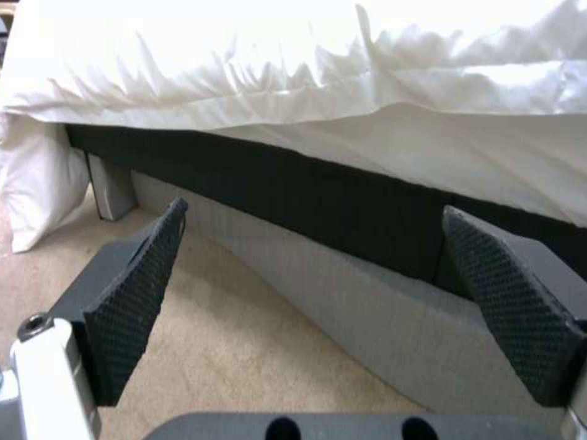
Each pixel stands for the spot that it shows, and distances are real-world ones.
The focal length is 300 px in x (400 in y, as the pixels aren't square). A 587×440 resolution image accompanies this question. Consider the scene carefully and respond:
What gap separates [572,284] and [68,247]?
1024 millimetres

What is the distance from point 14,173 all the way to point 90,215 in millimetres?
211

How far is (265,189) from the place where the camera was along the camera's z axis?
1.885ft

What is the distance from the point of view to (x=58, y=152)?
2.646 feet

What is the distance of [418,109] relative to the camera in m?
0.363

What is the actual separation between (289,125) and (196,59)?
6.58 inches

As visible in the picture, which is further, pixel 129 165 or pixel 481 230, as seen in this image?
pixel 129 165

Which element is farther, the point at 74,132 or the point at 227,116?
the point at 74,132

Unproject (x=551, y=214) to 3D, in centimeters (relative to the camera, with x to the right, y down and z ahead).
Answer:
(31.5, -0.5, 36.4)

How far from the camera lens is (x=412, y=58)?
323 mm

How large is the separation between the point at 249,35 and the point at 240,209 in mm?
267

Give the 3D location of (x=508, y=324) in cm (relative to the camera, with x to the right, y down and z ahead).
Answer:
(6.4, 2.3, 8.8)

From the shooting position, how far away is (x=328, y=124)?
43.5 centimetres

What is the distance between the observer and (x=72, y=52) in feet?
2.020

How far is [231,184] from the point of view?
0.604 m

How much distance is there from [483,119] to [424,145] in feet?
0.223

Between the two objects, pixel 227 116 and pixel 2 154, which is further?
pixel 2 154

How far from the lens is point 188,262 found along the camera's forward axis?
79.5cm

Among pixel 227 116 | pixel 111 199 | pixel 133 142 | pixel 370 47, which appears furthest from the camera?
pixel 111 199

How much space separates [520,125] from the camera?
0.315 metres

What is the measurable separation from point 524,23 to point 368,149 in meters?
0.196

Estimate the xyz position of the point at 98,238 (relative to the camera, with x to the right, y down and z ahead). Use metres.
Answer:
(-0.563, 0.040, 0.870)

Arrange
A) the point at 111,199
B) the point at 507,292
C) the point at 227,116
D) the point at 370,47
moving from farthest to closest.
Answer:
the point at 111,199, the point at 227,116, the point at 370,47, the point at 507,292
